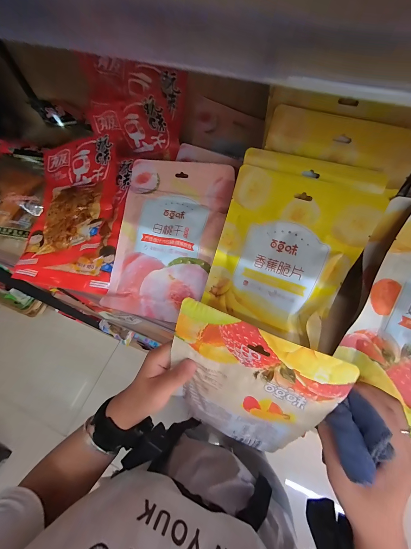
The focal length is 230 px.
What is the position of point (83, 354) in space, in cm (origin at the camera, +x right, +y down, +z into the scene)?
(-91.2, 60.1, 170.7)

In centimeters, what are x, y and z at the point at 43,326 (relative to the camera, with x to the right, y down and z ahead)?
(-112.0, 35.6, 157.3)

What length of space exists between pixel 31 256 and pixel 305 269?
425mm

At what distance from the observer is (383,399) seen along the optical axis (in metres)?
0.222

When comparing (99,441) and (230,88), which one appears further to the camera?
(230,88)

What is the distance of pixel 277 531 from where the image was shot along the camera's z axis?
337 mm

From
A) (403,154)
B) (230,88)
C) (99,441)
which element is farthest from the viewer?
(230,88)

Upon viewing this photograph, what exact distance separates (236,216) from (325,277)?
0.138m

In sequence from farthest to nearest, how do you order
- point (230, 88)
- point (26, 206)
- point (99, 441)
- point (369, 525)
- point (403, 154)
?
point (26, 206) > point (230, 88) > point (99, 441) > point (403, 154) > point (369, 525)

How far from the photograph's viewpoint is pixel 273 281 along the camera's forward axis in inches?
11.66

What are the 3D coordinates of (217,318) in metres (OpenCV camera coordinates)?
(0.012, 0.042, 0.220)

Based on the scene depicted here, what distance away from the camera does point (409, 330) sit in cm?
26.7

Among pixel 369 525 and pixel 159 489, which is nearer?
pixel 369 525

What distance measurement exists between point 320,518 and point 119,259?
1.343 ft

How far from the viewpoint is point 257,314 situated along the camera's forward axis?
299 millimetres

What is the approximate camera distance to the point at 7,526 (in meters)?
0.217

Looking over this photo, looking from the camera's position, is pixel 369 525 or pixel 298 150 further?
pixel 298 150

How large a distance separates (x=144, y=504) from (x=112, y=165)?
466 mm

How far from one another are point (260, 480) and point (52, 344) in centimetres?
170.0

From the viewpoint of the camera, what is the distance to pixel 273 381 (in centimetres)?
22.4

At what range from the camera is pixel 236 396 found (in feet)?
0.822

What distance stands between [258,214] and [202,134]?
240 mm

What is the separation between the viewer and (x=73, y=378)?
169.9 cm
